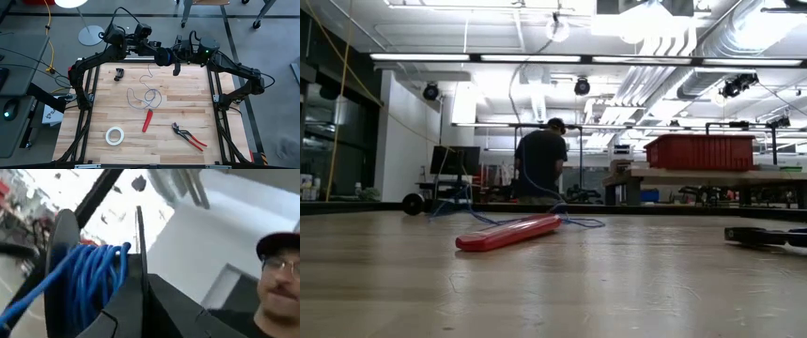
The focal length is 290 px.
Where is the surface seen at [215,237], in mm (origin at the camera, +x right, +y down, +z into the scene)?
(787, -205, 3608)

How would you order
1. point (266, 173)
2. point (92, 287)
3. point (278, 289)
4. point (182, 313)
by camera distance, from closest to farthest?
point (182, 313) < point (92, 287) < point (278, 289) < point (266, 173)

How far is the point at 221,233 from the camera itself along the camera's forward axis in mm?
3593

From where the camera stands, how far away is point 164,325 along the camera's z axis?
0.249ft

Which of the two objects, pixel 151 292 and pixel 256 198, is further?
pixel 256 198

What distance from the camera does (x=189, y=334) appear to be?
0.06m

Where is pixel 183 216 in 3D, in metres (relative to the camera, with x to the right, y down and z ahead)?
(0.430, -0.496, 3.902)

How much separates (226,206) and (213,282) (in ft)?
3.14

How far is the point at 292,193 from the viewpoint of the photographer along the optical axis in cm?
339.9

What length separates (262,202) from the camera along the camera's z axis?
350.0 cm

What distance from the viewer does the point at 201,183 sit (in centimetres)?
352.7

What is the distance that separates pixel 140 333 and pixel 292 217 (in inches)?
142.07

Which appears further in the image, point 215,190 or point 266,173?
point 215,190

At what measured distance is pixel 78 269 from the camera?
0.383 feet

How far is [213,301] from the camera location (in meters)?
3.43

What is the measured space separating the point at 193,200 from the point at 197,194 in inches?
8.80

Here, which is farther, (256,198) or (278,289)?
(256,198)

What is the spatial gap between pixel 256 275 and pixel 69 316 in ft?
11.09

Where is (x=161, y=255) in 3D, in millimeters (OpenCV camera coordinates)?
(132, 24, 3844)

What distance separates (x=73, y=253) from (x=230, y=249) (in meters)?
3.50

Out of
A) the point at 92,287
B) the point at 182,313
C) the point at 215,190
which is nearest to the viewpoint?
the point at 182,313

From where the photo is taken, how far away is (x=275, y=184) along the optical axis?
341.1cm

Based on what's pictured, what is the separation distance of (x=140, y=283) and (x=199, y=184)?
356.7 cm
